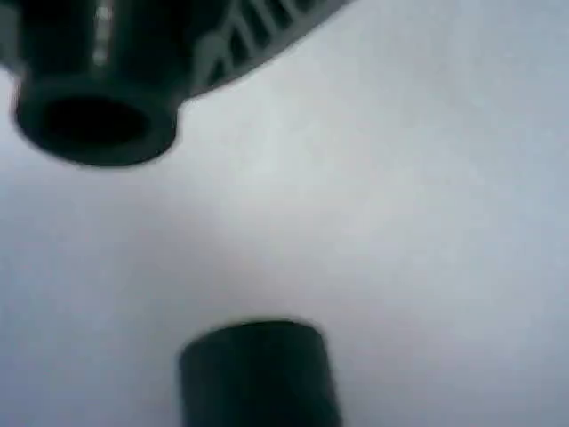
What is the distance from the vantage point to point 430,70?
13.2 cm

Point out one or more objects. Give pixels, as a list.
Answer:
- sleeve (93, 120)
